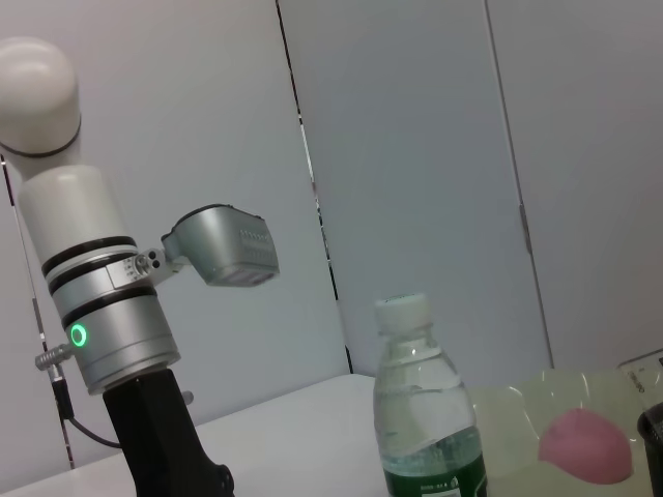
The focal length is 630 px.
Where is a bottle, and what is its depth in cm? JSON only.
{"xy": [429, 442], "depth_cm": 34.9}
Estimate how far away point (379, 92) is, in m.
0.762
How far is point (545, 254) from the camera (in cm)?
59.2
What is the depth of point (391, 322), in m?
0.359
